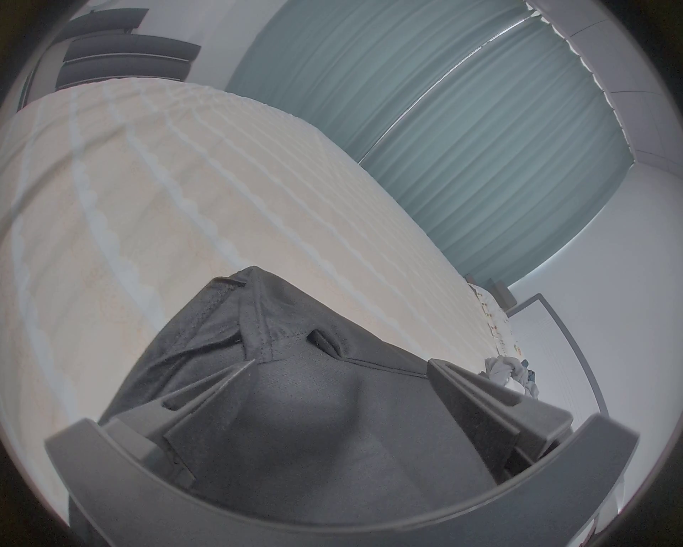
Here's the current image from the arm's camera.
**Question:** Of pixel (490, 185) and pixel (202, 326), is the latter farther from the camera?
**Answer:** No

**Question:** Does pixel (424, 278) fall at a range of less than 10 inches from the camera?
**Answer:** No

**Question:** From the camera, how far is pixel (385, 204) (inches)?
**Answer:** Approximately 27.5 inches

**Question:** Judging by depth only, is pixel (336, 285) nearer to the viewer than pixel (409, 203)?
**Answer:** Yes

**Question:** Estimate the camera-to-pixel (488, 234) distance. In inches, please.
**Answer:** Approximately 47.6 inches

